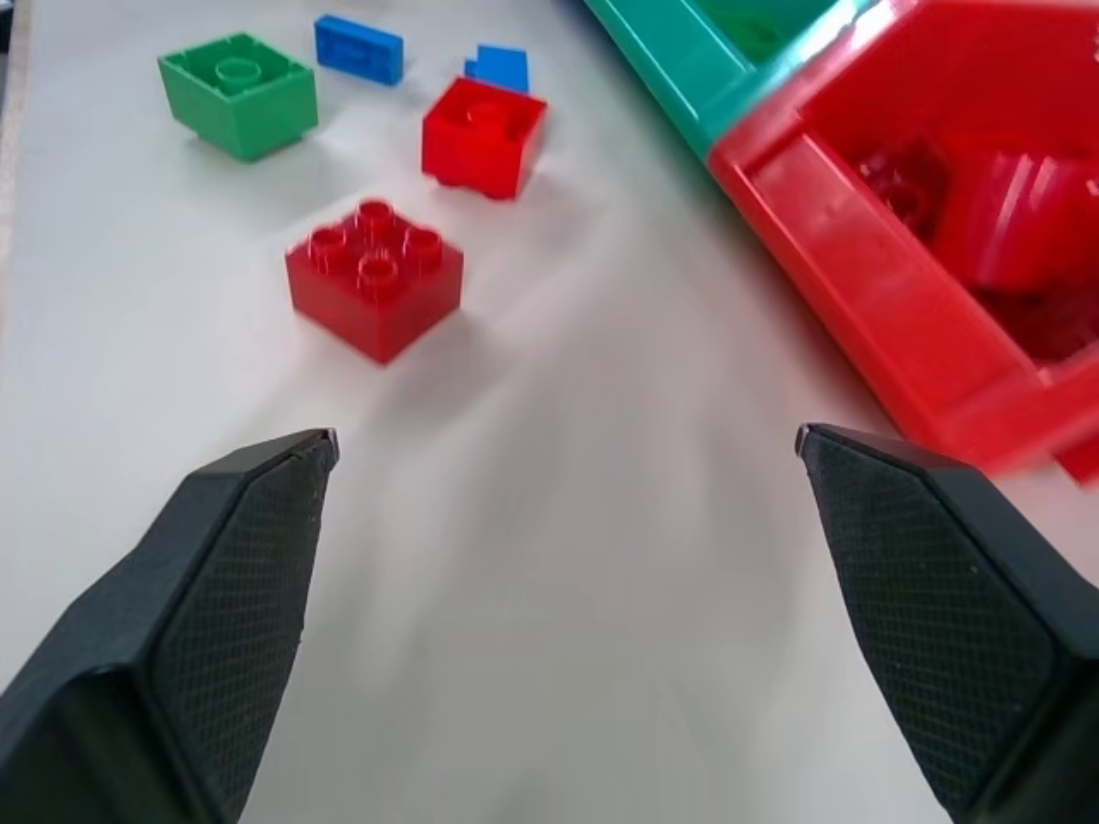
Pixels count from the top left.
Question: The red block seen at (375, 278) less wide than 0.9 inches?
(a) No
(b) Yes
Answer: (a) No

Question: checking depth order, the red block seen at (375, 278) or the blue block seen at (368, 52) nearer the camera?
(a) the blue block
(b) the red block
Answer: (b) the red block

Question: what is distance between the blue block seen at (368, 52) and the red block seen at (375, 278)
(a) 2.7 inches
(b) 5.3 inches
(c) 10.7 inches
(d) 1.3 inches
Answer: (b) 5.3 inches

